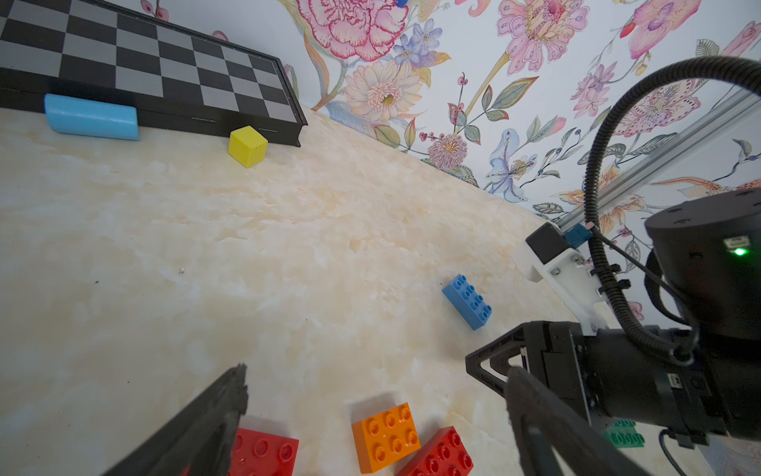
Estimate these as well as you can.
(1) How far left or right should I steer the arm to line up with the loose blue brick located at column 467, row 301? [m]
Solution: 0.118 m to the right
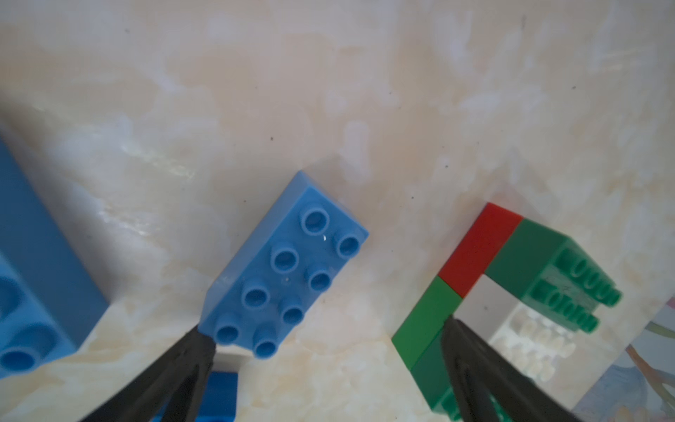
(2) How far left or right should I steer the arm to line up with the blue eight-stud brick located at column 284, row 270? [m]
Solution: 0.016 m to the left
